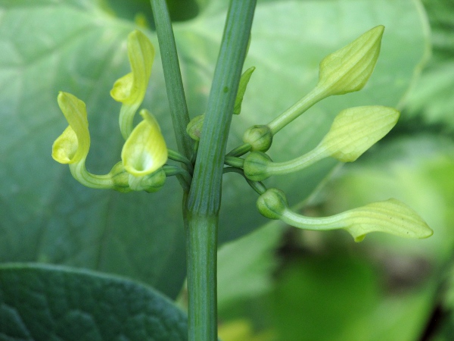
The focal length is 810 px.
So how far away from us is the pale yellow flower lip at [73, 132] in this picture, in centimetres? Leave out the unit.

13.0

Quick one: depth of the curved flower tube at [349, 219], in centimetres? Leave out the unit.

13.5

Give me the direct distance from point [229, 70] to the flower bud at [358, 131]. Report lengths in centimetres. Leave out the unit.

2.6

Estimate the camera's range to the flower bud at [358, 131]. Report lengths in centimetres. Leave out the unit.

13.3

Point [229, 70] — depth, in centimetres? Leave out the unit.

12.1

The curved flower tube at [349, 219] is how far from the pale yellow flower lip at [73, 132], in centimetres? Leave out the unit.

4.7

